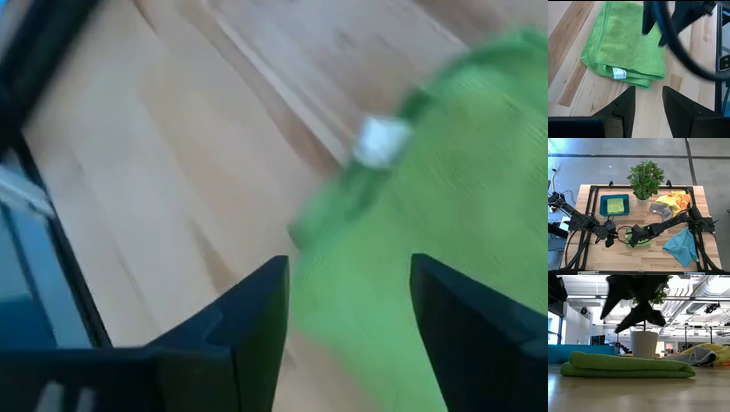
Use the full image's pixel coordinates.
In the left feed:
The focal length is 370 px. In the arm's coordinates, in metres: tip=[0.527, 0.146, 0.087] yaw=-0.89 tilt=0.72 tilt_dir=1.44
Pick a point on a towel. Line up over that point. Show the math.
Towel: pixel (493, 218)
Where the gripper would land: (428, 265)
Offset right in the image ~ 0.031 m
Offset up in the image ~ 0.022 m
Image right, in the arm's axes = (cos(yaw), sin(yaw)) = (cos(-0.89), sin(-0.89)) = (0.629, -0.777)
Image up, in the arm's axes = (-sin(yaw), cos(yaw)) = (0.777, 0.629)
Move = offset right * image right + offset up * image up = 0.031 * (0.629, -0.777) + 0.022 * (0.777, 0.629) = (0.037, -0.010) m
New position = tip + move = (0.527, 0.146) + (0.037, -0.010) = (0.564, 0.136) m
Length of the move = sqrt(0.037**2 + (-0.010)**2) = 0.038 m
Lined up to begin with (within 0.02 m)? 0.038 >= 0.02, so no
